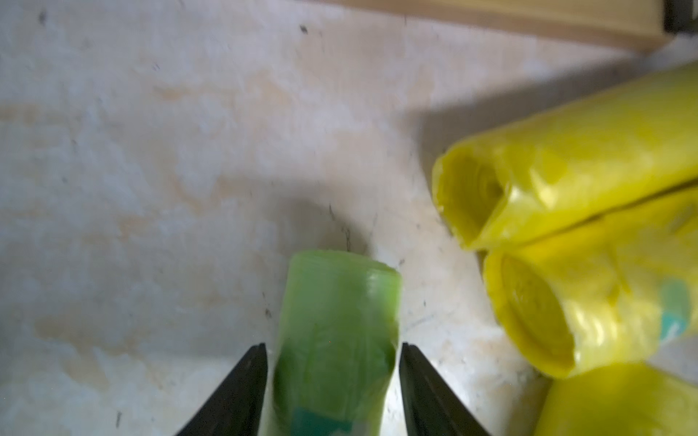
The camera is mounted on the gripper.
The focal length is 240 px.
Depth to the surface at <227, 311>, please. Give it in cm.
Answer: 12.8
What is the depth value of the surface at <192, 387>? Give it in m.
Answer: 0.124
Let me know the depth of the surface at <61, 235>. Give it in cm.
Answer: 13.0
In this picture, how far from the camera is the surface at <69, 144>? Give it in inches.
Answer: 5.3
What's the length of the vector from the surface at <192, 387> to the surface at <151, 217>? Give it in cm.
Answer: 8.6
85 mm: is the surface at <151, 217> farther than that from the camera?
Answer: Yes.
